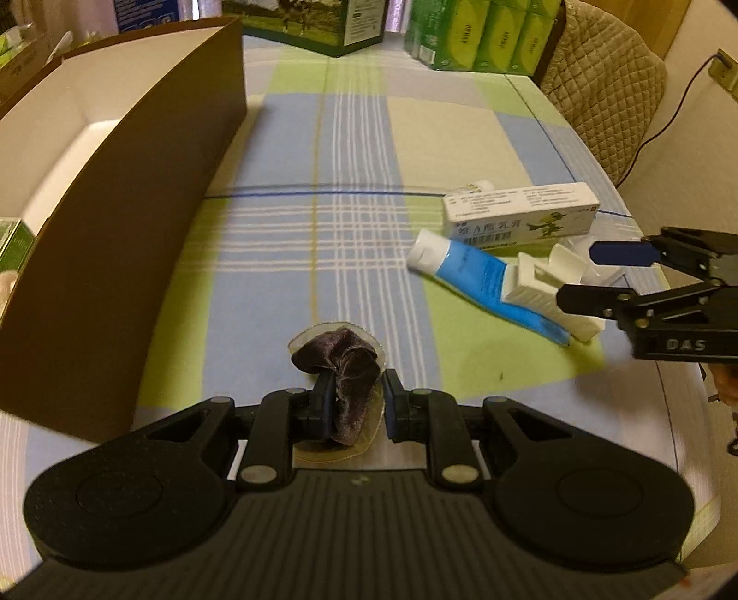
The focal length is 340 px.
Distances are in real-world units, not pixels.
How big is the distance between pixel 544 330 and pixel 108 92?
508 mm

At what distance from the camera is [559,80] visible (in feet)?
1.72

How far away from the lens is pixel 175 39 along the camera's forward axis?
234mm

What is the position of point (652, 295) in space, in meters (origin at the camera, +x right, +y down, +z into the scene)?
(0.154, 0.002, 0.132)

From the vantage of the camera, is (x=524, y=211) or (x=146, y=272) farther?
(x=524, y=211)

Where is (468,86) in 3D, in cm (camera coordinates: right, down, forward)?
(15.8, -30.0, 42.0)

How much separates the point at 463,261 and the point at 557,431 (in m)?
0.17

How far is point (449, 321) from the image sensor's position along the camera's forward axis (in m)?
0.23

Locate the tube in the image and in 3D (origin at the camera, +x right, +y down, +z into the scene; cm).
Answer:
[475,277], at (7.8, -1.0, 22.6)

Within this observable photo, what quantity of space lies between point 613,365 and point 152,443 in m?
0.30

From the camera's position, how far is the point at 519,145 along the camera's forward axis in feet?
1.16

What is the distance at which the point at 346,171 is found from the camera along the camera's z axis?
0.958 ft

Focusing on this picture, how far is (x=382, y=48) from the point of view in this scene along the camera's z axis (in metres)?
0.46

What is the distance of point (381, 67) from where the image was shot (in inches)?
16.27

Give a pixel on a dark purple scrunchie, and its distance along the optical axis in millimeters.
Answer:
(344, 365), 150 millimeters

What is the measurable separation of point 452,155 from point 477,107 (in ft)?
0.45

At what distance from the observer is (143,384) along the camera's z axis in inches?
7.10

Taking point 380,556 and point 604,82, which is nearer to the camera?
point 380,556

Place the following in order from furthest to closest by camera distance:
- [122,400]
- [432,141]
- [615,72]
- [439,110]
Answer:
[615,72] > [439,110] > [432,141] > [122,400]

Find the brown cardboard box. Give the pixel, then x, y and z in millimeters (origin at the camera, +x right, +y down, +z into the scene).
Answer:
[120, 222], at (-125, -36, 145)
